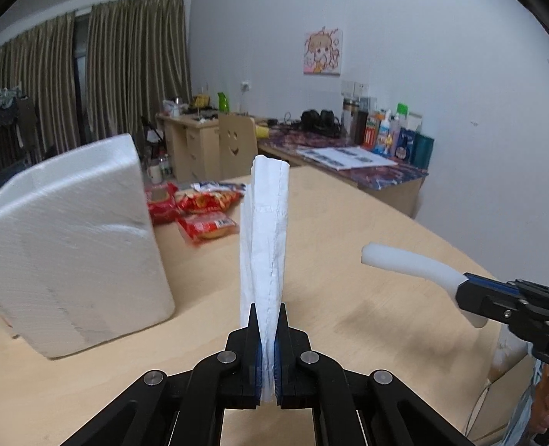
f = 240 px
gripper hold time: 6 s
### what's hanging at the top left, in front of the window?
long curtains

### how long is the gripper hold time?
6 s

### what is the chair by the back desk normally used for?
It's for sitting on.

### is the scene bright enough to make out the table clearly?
Yes, it's evenly lit and the table is easy to see.

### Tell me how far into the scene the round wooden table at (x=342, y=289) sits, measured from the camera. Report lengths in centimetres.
26.2 cm

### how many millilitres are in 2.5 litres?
There are 2500 millilitres in 2.5 litres.

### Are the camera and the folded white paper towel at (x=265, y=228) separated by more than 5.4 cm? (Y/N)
Y

